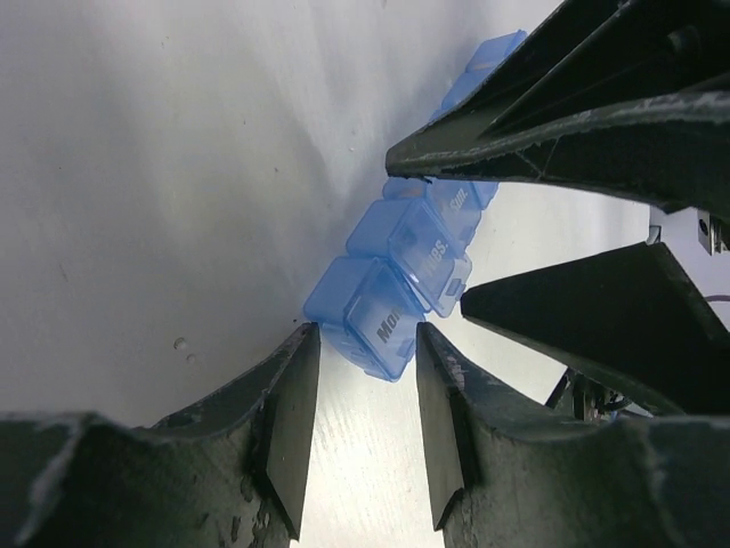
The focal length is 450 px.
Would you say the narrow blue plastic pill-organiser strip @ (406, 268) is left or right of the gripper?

right

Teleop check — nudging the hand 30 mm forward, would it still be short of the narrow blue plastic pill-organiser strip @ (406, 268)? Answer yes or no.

no

